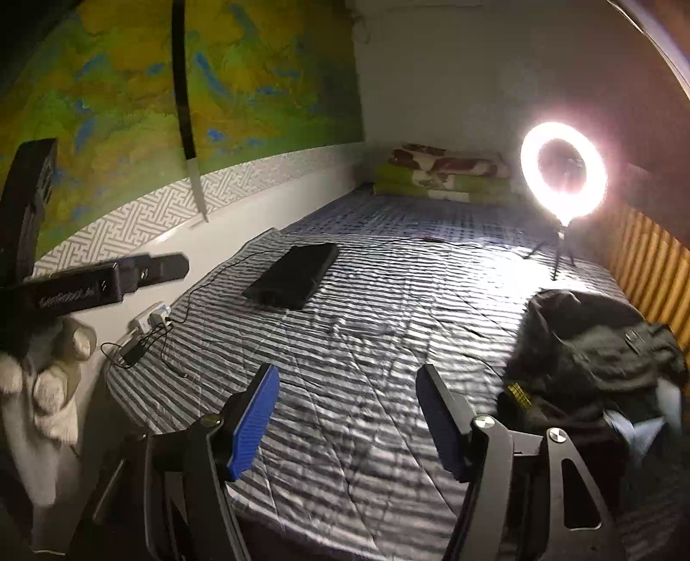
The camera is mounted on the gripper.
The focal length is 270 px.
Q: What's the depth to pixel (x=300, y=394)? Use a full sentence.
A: Pixel (x=300, y=394) is at a depth of 46.0 cm.
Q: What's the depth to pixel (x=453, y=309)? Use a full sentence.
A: Pixel (x=453, y=309) is at a depth of 60.2 cm.
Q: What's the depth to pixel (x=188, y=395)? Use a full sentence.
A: Pixel (x=188, y=395) is at a depth of 47.0 cm.
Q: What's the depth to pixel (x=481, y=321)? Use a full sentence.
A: Pixel (x=481, y=321) is at a depth of 55.2 cm.
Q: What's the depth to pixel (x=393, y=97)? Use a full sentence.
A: Pixel (x=393, y=97) is at a depth of 157.2 cm.
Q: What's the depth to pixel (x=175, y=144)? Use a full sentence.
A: Pixel (x=175, y=144) is at a depth of 61.2 cm.
